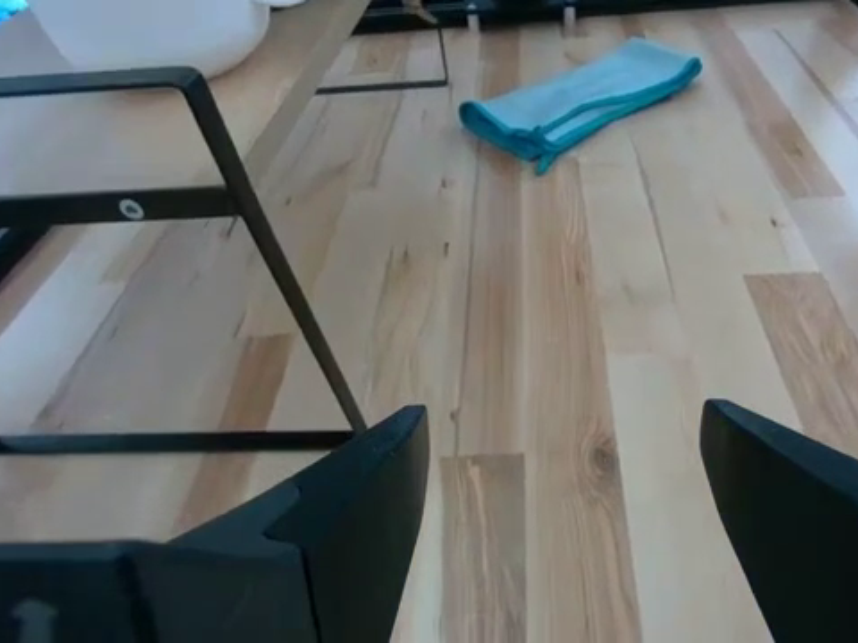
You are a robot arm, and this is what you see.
Input: move needed by the fingertips to reach the white mug, gripper frame
In cm, please. Number only. Use signs: + is right and up and forward.
Output: [-15.0, 8.3, 12.7]
